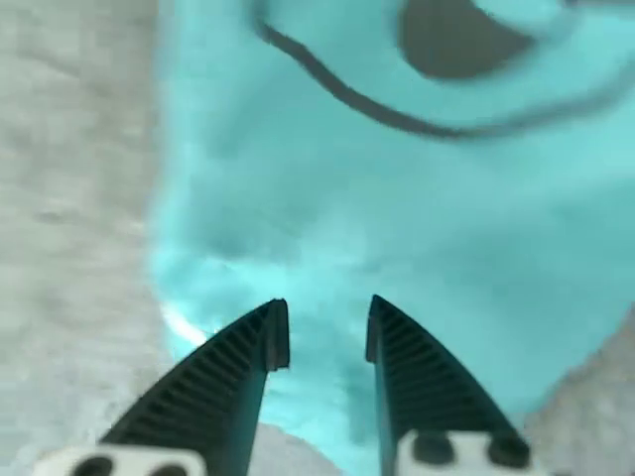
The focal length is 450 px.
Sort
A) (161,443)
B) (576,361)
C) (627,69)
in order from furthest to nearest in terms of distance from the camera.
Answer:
1. (576,361)
2. (627,69)
3. (161,443)

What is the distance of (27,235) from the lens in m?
0.148

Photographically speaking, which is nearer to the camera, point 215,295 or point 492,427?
point 492,427

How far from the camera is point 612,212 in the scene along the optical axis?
0.141 m

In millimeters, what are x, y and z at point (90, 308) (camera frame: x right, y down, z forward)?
(-78, 24, 156)

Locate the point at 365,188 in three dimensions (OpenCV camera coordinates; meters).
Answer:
(0.015, -0.016, 0.137)

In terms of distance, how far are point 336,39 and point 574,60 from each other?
68 millimetres

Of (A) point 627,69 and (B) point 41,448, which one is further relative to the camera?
(B) point 41,448

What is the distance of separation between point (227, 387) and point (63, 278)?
0.299 ft

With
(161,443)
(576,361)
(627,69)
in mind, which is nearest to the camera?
(161,443)

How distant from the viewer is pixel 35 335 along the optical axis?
0.525 ft

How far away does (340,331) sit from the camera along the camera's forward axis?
149mm

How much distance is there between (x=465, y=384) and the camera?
0.093 meters

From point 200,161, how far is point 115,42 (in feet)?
0.132

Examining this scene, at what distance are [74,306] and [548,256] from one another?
0.159 metres

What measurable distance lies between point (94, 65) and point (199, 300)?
0.256 ft

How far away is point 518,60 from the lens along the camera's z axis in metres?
0.128

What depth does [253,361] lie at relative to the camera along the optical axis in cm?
10.6

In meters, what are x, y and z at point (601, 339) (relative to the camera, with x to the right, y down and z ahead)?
(0.099, 0.035, 0.156)

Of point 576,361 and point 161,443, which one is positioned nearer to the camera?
point 161,443

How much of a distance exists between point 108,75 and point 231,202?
0.051 metres

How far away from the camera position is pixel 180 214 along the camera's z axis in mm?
145

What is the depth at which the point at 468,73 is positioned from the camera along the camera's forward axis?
0.424ft
